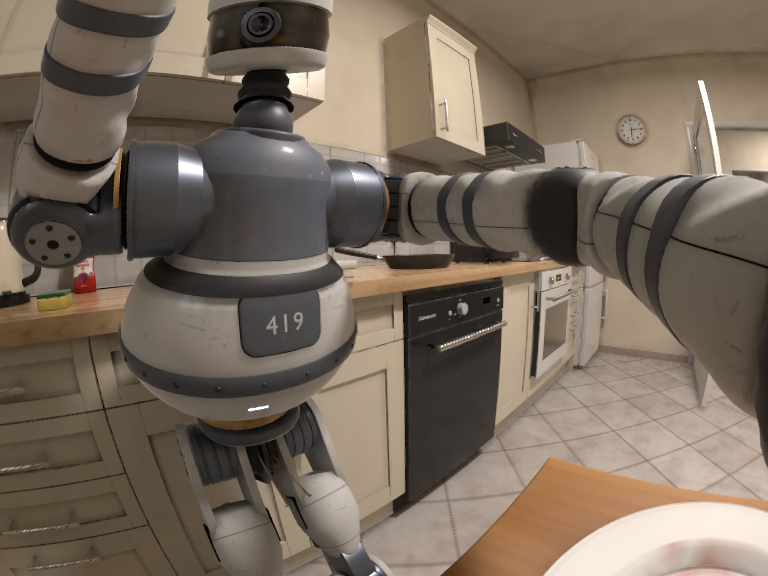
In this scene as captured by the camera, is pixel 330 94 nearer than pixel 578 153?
Yes

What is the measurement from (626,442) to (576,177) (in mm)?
1790

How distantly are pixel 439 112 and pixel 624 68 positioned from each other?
8.254 feet

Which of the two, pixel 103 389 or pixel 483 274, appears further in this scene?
pixel 483 274

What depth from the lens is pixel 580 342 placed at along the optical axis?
2384 millimetres

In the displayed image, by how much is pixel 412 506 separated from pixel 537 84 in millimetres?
3801

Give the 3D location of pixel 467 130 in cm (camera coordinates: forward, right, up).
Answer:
(160.3, 43.7, 82.5)

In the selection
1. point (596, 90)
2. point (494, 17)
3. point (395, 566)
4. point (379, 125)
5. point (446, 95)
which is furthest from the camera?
point (596, 90)

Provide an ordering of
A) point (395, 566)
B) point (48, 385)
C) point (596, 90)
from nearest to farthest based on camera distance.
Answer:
point (48, 385), point (395, 566), point (596, 90)

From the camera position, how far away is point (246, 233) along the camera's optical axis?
297mm

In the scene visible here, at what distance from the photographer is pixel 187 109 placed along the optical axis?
0.898 metres

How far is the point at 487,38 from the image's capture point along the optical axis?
2.275 metres

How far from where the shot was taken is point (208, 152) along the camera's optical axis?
0.272 metres

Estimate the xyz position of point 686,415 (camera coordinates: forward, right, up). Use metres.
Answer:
(1.371, 1.849, -0.779)

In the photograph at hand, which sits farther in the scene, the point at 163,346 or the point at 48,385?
the point at 48,385

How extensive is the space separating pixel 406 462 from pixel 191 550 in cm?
72.1

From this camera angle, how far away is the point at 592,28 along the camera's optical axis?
71.52 inches

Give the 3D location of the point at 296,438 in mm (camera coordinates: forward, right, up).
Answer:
(486, -138, -238)

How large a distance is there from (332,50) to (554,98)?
256.8 centimetres

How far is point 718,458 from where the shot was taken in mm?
912

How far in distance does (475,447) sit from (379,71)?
1.937 m

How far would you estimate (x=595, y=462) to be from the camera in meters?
1.224

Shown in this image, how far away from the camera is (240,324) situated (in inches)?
11.72
